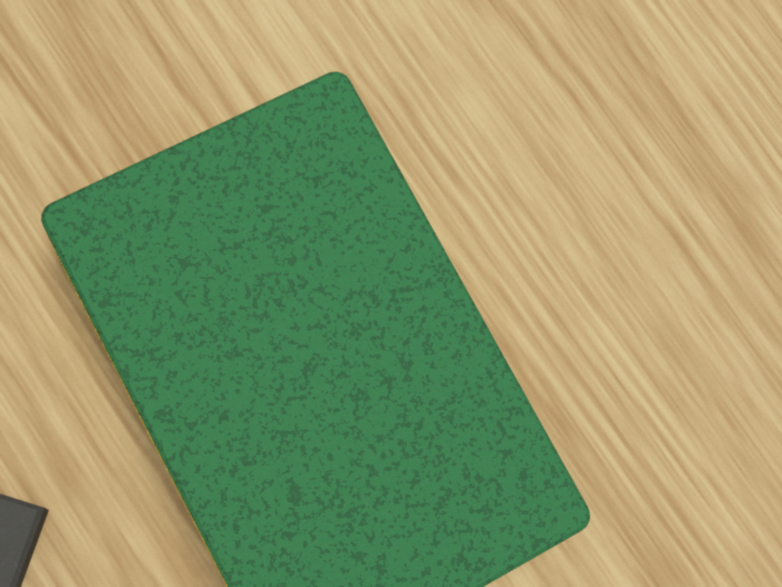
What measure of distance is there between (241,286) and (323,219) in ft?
0.076

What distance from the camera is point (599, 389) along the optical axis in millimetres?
341

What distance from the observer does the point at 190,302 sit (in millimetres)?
293

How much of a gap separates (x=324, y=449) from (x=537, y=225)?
93 mm

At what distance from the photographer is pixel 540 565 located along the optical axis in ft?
1.083

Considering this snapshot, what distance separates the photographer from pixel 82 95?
34.2 centimetres

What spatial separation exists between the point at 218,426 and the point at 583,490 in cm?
9.8

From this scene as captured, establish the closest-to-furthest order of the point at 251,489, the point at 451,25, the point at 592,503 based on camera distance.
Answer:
the point at 251,489 < the point at 592,503 < the point at 451,25

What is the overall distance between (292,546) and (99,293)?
6.7 cm

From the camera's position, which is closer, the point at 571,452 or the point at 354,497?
the point at 354,497

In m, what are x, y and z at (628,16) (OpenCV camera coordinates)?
(0.062, -0.073, 0.364)

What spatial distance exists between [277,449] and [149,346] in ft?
0.113

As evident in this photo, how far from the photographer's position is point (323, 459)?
289 millimetres

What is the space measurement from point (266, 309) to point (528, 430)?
61mm

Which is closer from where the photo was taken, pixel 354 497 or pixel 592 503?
pixel 354 497

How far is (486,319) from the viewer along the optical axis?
1.121ft

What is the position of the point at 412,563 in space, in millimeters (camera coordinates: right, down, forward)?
(4, 56, 286)

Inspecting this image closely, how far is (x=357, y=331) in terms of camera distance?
296mm

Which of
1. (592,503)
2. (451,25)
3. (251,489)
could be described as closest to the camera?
(251,489)

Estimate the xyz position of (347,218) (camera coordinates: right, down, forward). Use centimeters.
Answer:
(-0.9, -1.6, 30.1)

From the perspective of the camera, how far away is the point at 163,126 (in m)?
0.343

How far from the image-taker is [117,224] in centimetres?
29.5
